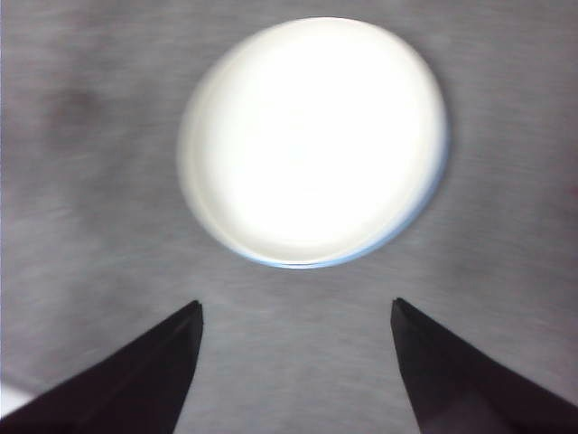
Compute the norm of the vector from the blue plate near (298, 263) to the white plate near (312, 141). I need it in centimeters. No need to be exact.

About 11 centimeters

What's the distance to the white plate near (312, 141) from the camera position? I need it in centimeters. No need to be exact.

About 35 centimeters

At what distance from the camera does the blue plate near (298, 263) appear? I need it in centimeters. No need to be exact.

About 31 centimeters

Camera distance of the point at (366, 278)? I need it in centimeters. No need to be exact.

About 31 centimeters

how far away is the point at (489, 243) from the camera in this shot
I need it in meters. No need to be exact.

About 0.29 meters

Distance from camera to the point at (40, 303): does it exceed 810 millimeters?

No

